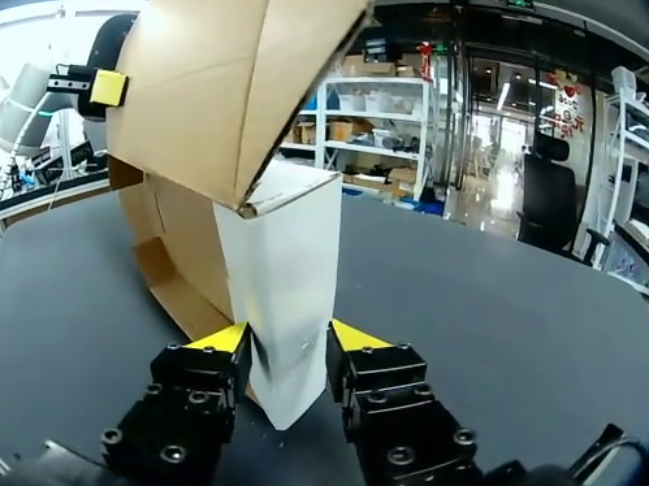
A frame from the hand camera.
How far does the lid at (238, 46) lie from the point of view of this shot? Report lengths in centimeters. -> 6.2 cm
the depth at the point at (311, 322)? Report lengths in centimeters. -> 10.7 cm
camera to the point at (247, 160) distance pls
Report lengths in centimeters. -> 6.0 cm
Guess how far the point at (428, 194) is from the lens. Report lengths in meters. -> 2.530 m
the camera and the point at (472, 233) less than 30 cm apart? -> no
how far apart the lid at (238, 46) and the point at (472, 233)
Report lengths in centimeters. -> 48.4 cm
